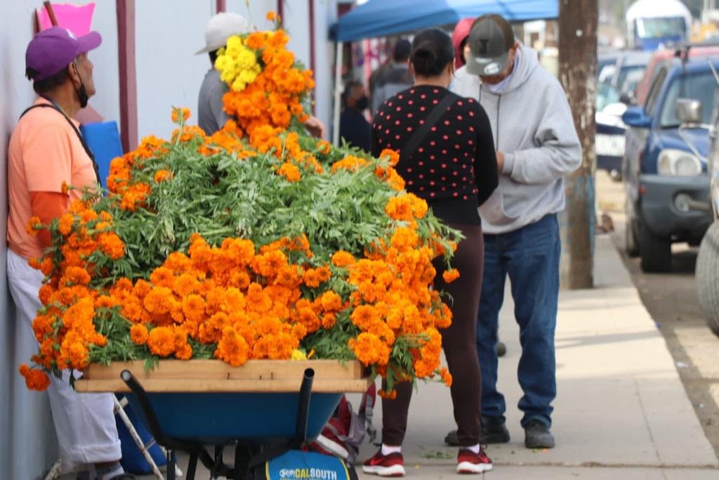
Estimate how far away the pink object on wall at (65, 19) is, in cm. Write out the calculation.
Opposite edges: (36, 18), (93, 18)
Real span ≈ 25.9 cm
Span in the image = 93 − 36 = 57 px
Focal length ≈ 2750 px
Distance from the camera = focal length × real span / span in the image = 2750 × 25.9 / 57 = 1249.6 cm
